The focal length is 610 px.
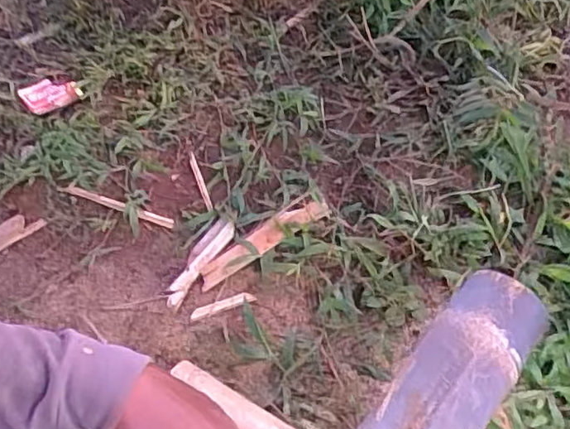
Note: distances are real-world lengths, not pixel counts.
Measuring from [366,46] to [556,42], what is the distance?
1.245 ft

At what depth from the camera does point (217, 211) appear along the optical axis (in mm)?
904

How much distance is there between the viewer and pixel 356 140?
0.971 metres

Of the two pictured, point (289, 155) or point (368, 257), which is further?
point (289, 155)

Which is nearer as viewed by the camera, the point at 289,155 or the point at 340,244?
the point at 340,244

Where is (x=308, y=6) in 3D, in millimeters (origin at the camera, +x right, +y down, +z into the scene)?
(44, -392, 1150)

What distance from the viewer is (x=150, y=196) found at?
0.917 metres

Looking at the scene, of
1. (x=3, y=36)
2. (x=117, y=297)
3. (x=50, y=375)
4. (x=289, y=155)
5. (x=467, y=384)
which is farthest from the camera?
(x=3, y=36)

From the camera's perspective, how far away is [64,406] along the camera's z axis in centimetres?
40.1

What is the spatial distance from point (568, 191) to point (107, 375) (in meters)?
0.736

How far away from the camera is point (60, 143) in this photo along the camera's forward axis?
3.085 feet

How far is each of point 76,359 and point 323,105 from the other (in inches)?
26.30

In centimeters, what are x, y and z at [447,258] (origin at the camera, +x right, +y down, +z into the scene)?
(22.7, 6.2, 85.8)

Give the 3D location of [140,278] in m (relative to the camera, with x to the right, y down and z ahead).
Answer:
(-0.199, 0.088, 0.848)

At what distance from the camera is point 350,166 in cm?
94.2

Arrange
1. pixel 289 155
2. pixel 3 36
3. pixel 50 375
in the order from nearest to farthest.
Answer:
pixel 50 375, pixel 289 155, pixel 3 36

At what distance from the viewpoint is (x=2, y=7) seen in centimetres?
115.8

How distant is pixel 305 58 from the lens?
108.8 centimetres

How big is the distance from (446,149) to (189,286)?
440mm

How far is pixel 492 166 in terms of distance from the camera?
0.920 m

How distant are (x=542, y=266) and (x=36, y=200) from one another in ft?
2.361

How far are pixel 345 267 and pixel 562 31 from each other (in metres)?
0.702

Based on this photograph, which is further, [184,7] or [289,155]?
[184,7]
